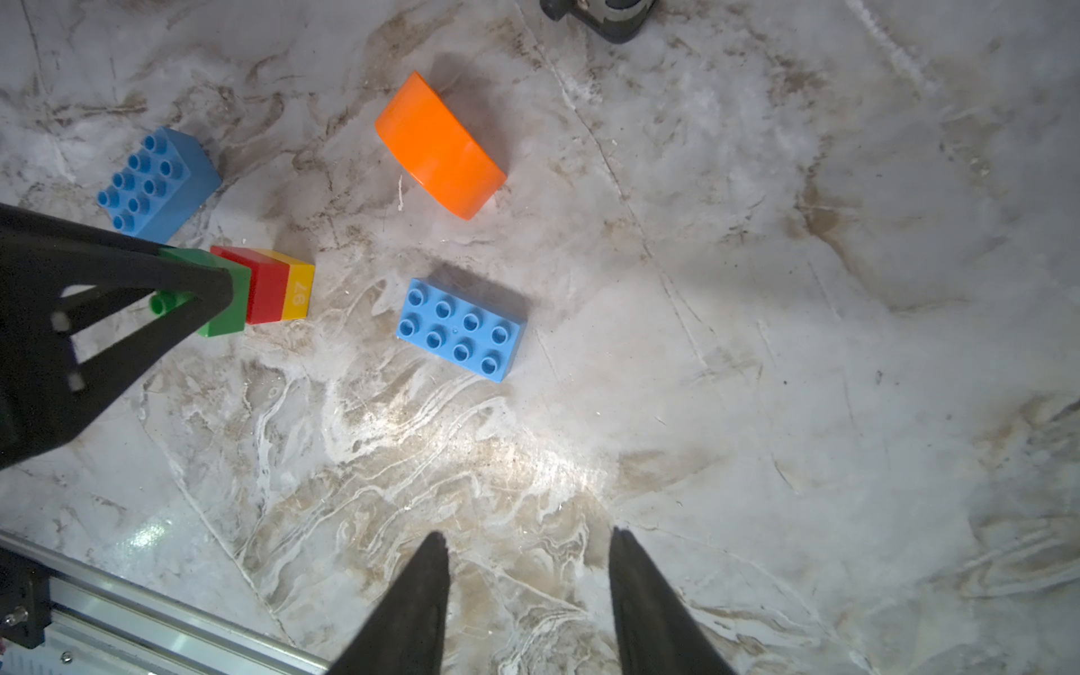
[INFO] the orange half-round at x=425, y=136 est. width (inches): 1.2
